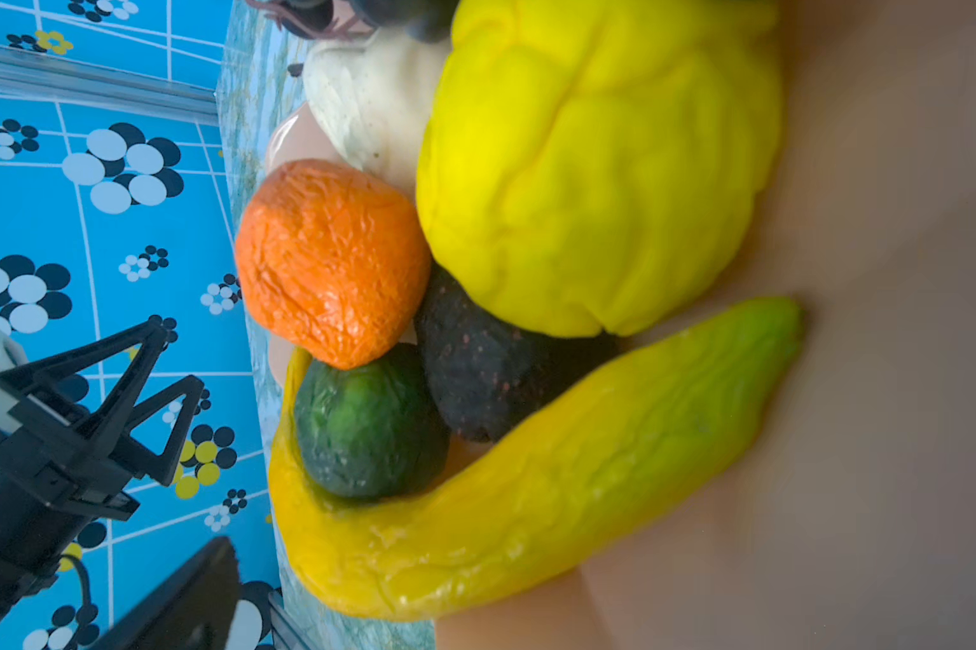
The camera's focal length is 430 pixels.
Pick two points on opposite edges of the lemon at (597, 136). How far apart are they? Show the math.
Real size ≈ 5.6 cm
Edges: (436, 95), (767, 179)
Size in pixels = √((767 − 436)² + (179 − 95)²) = 341 px
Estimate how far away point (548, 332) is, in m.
0.087
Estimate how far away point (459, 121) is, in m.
0.073
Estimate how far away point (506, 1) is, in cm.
6.8
